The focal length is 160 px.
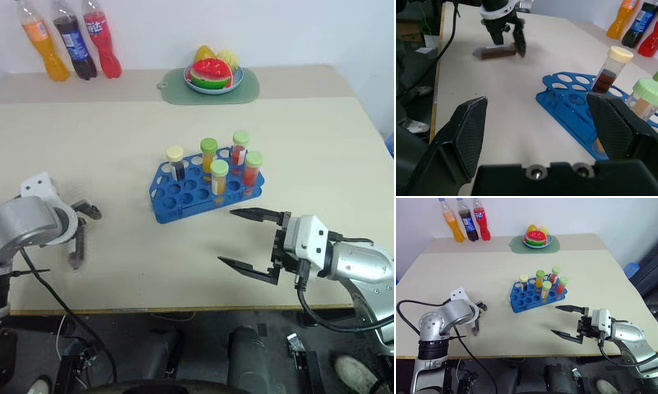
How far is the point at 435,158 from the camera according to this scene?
2.11 inches

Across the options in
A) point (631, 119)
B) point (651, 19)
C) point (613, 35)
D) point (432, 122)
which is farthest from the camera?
point (613, 35)

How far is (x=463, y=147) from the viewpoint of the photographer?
0.064m

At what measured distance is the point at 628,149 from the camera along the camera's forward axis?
2.52 inches

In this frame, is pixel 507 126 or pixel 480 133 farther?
pixel 507 126

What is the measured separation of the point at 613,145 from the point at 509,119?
0.600 ft

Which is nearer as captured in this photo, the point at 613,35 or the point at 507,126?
the point at 507,126

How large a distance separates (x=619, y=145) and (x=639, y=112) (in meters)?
0.133

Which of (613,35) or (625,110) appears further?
(613,35)

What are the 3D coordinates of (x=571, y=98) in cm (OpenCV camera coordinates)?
(7.2, 0.1, 25.2)

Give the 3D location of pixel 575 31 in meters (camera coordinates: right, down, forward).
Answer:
(0.226, -0.295, 0.714)

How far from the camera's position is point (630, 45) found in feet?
2.287

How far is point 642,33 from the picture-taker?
2.187 feet

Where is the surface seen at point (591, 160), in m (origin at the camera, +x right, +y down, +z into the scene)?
(0.091, 0.086, 0.220)

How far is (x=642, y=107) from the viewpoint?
16.9 cm

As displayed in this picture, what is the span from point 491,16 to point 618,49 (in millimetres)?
224

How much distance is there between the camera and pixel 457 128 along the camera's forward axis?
0.063 metres

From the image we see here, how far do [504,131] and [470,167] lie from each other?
0.514 ft

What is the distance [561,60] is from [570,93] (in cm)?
21.4

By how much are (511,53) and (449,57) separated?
14.0 cm

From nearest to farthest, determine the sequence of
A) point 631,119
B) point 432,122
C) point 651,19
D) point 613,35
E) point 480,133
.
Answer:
point 631,119 < point 480,133 < point 432,122 < point 651,19 < point 613,35

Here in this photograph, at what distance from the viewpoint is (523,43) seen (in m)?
0.359

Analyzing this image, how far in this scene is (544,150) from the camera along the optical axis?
21.6 cm
